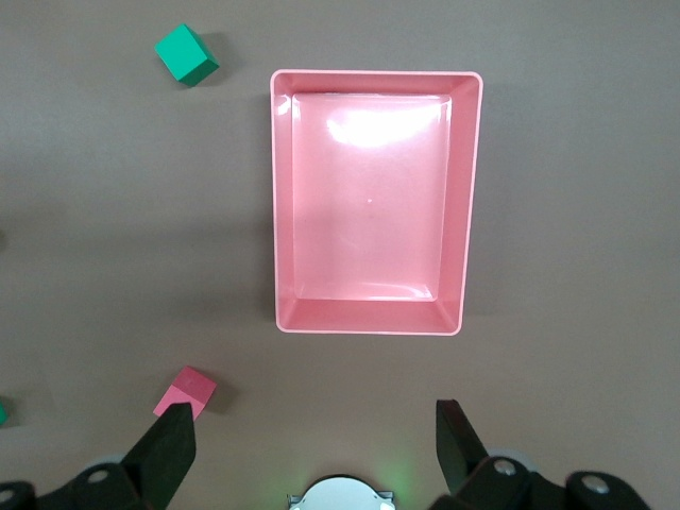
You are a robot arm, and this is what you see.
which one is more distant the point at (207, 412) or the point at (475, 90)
the point at (207, 412)
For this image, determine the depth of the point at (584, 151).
566mm
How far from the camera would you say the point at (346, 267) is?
616mm
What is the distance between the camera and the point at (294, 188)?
588mm
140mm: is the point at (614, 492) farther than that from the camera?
no
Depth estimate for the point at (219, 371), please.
667mm
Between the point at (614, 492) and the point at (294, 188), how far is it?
535mm
